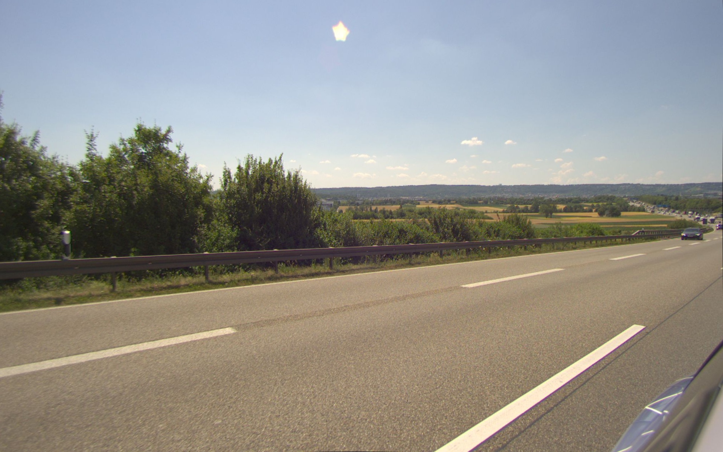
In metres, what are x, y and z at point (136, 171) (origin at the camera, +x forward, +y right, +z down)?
(12.09, -7.14, -1.56)

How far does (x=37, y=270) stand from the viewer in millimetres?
7168

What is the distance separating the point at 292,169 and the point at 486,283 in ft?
31.0

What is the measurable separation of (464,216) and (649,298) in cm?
1585

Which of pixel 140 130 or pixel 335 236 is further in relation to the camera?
pixel 335 236

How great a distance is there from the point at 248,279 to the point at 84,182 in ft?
22.5

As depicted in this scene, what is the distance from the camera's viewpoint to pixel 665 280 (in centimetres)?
1007

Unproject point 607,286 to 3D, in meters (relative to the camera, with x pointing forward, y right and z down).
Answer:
(9.02, 6.06, 1.51)

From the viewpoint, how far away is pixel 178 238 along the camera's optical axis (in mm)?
12652

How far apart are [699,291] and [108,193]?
15463mm

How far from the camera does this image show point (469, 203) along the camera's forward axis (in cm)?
2301

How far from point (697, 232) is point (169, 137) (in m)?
56.6

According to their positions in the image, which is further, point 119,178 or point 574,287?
point 119,178

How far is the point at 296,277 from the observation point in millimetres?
10455

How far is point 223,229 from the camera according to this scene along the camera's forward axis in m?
13.4

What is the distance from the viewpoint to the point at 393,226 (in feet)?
62.8

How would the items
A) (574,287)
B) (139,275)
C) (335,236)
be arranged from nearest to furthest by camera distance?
(574,287) → (139,275) → (335,236)

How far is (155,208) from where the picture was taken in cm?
1192

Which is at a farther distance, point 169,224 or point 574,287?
point 169,224

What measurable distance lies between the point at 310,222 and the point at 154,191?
6.25 metres

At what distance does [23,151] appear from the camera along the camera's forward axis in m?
10.5

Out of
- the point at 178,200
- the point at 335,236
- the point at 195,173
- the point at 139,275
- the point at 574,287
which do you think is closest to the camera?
the point at 574,287

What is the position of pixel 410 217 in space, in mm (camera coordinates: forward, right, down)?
(22486, 3248, -242)
